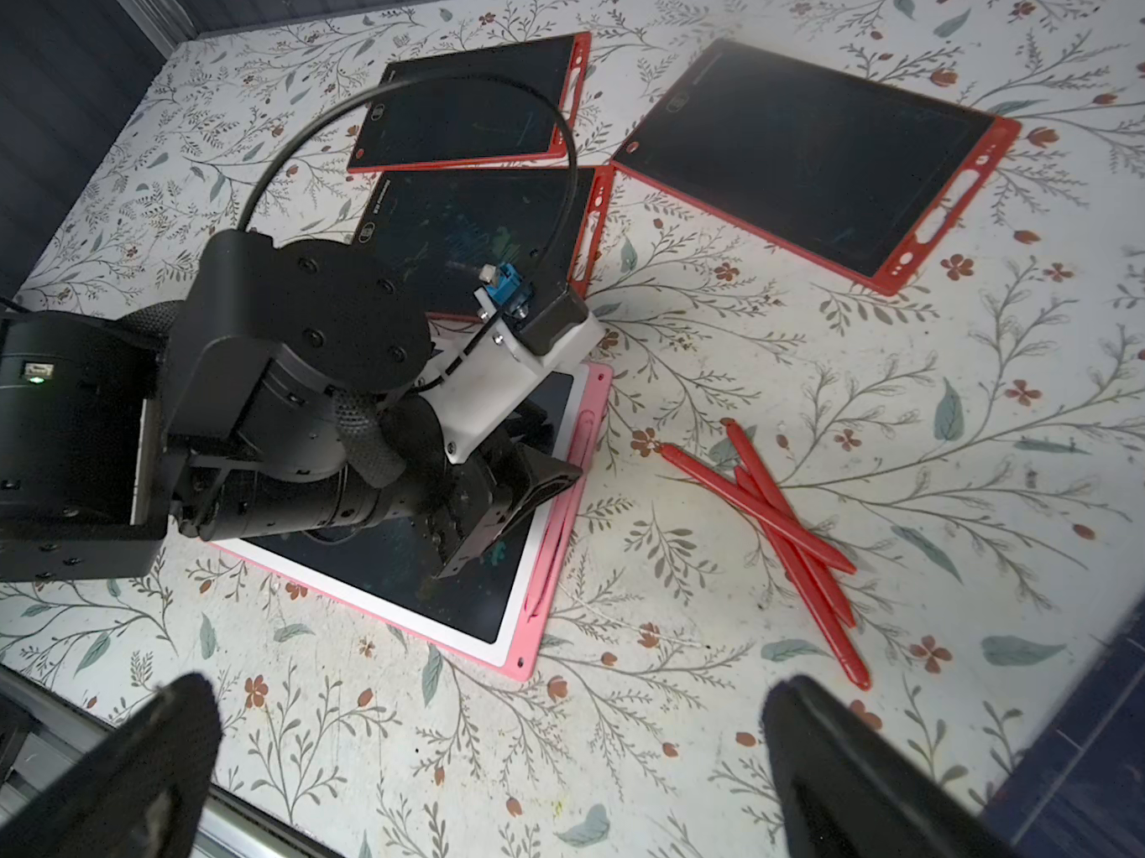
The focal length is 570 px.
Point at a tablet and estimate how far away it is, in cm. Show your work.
Position in the image: (836, 163)
Endpoints: (677, 82), (960, 213)
Apparent size = √((960 - 677)² + (213 - 82)²) = 312 px
Physical size ≈ 22.1 cm
Distance = focal length × physical size / apparent size = 570 × 22.1 / 312 = 40.4 cm
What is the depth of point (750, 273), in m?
0.375
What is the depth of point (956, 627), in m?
0.266
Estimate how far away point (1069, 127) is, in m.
0.348
